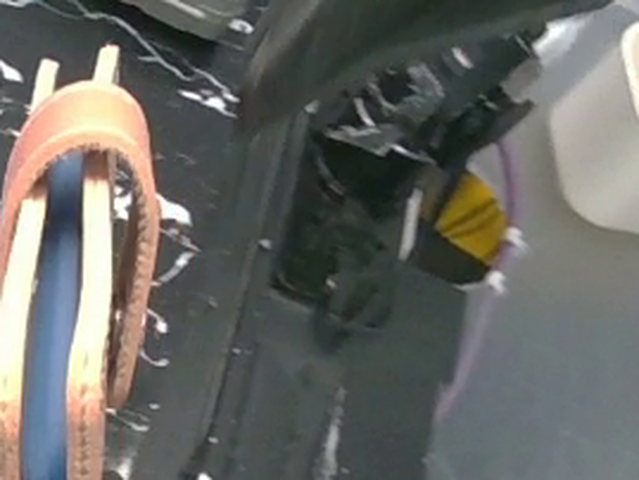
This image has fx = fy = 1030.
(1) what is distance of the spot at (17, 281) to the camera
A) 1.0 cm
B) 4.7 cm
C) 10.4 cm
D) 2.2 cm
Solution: C)
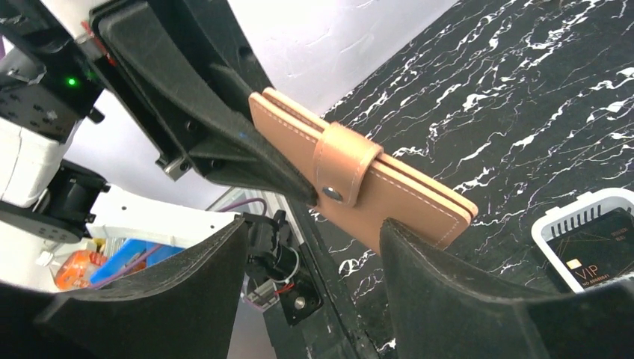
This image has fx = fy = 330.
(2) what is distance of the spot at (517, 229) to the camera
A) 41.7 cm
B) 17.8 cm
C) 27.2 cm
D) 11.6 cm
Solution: A)
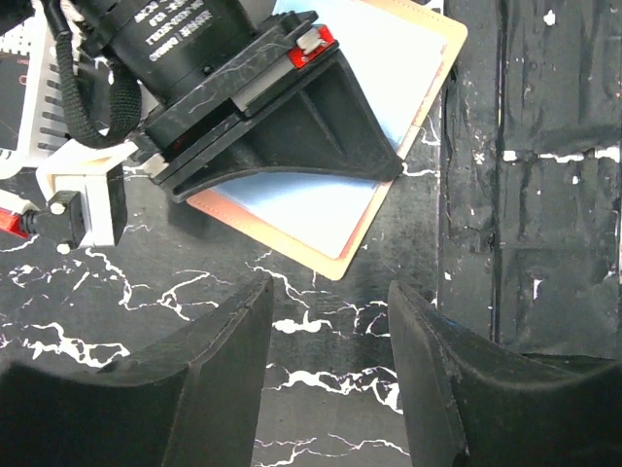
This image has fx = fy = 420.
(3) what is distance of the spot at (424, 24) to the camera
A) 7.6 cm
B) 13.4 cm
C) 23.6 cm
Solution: C)
